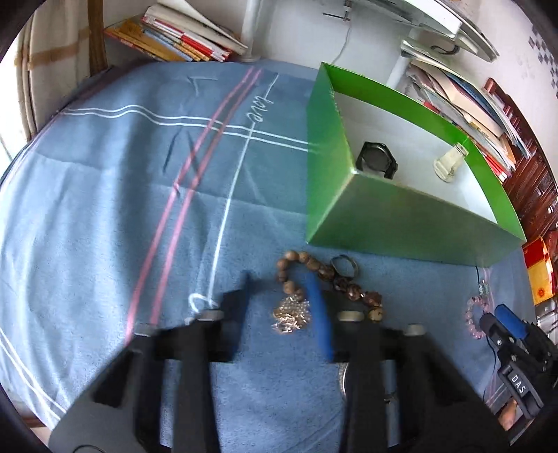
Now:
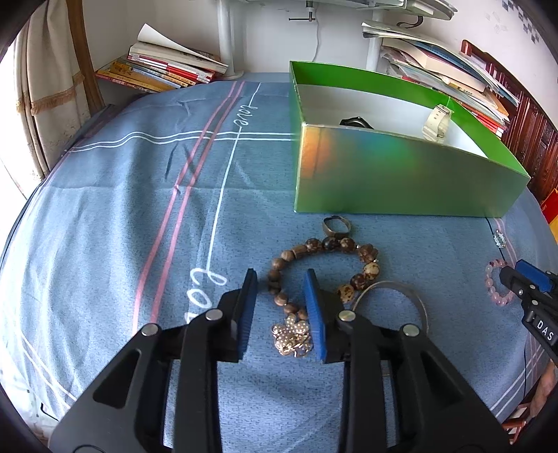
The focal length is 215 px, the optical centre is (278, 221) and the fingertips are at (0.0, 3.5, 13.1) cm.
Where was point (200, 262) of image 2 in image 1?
[200, 287]
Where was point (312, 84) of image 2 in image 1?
[338, 91]
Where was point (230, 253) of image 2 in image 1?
[235, 282]
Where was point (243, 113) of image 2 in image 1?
[257, 106]
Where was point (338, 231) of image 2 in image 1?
[345, 274]
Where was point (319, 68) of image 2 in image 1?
[350, 77]
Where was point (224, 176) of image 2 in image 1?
[231, 183]
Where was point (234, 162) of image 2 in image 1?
[244, 167]
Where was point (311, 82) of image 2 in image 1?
[337, 89]
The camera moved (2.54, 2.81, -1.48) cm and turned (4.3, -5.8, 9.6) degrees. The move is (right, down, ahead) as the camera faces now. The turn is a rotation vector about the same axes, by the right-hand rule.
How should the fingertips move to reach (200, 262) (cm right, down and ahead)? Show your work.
Same point in image 1: (200, 287)
Lens distortion: too large to triangulate
Depth by eye ≈ 13.6 cm
Right of the camera ≈ -5.3 cm
Down from the camera ≈ 2.8 cm
Offset = (right, down, depth) − fingertips = (-5.3, 2.8, 13.6) − (0.0, 3.5, 13.1) = (-5.3, -0.7, 0.5) cm
Would the fingertips close on that exact spot? no
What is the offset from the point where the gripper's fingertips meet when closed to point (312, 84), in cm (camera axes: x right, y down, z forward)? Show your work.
Same point in image 1: (338, 91)
Lens distortion: noticeable, but triangulation still works here
With the camera's turn undone = (338, 91) rotated by (-4.3, 5.8, -9.6) degrees = (338, 99)
Parallax in x = 338 − 312 = 26 px
Pixels from centre = 338 − 278 = 60 px
Depth = (focal length × move right − pixels from centre × move ahead) ÷ parallax = (215 × 2.54 − 60 × (-1.48)) ÷ 26 = (546.1 − (-88.8)) ÷ 26 = 634.9 ÷ 26 = 24.4 cm
Right of the camera ≈ 4.6 cm
Down from the camera ≈ -18.4 cm
Offset = (right, down, depth) − fingertips = (4.6, -18.4, 24.4) − (0.0, 3.5, 13.1) = (4.6, -21.9, 11.3) cm
Would the fingertips close on that exact spot? no
